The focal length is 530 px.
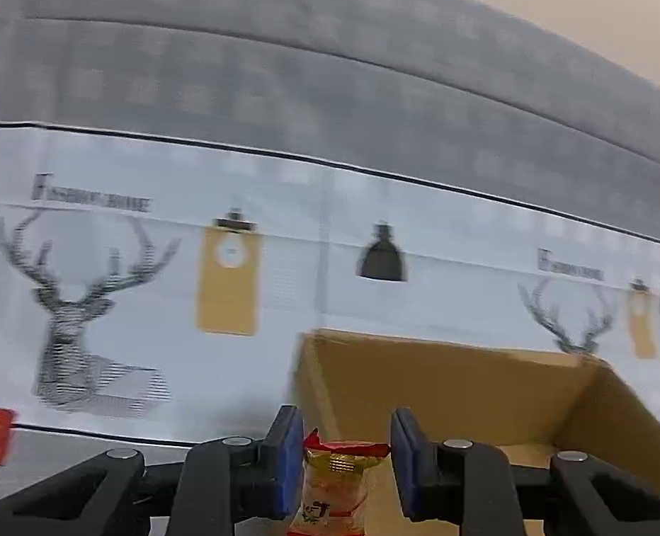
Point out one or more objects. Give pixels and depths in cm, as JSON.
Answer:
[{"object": "deer-print sheet", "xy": [95, 286], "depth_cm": 48.7}, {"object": "small candy packet", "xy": [333, 491], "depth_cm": 14.1}, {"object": "open cardboard box", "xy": [476, 386], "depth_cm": 42.0}]

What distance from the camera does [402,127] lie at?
61.5 cm

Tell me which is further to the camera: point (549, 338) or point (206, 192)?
point (549, 338)

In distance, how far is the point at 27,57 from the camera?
1.600ft

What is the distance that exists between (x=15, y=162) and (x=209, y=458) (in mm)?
523

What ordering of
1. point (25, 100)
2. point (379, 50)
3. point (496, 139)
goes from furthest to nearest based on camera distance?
point (496, 139) > point (379, 50) > point (25, 100)

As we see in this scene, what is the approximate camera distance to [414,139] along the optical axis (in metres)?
0.621

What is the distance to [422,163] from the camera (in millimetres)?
628

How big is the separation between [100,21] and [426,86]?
39.5cm

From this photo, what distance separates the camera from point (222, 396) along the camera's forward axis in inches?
18.55

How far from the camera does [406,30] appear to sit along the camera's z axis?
0.598 metres

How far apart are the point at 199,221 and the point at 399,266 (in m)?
0.231

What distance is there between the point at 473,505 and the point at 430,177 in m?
0.584

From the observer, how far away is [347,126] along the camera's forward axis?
0.597 metres

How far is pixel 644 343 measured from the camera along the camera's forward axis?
2.371ft

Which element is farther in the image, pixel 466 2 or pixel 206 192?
pixel 466 2

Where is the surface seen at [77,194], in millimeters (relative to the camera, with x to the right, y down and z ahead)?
(-263, -79, 502)

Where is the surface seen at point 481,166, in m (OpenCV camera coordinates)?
(0.194, -0.132, 0.652)
